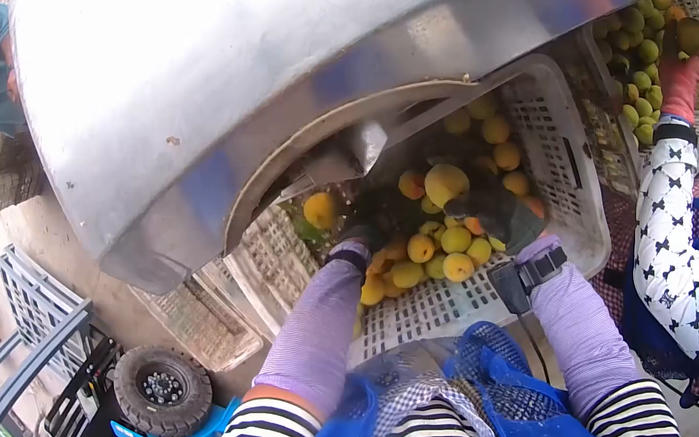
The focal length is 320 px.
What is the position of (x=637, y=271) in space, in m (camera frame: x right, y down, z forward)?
(0.355, 0.074, 0.279)

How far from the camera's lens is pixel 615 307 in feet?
1.376

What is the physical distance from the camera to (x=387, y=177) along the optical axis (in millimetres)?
663

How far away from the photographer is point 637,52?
46.9cm

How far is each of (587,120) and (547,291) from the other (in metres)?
0.343

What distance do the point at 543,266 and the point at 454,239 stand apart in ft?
0.855

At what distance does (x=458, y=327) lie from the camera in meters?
0.475

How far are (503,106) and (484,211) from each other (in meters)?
0.309

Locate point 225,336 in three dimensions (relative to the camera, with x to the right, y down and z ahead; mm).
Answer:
(-572, 539, 1329)

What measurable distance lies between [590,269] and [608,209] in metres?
0.203

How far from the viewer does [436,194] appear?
380mm

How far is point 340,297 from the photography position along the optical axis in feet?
1.305

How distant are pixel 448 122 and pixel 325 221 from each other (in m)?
0.303

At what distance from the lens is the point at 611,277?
422 millimetres

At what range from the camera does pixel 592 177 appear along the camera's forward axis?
0.367 m

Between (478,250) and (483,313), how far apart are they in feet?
0.484

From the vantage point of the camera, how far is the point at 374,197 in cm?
66.4

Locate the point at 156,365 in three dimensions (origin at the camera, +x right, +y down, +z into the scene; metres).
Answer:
(-1.321, 0.998, 1.735)
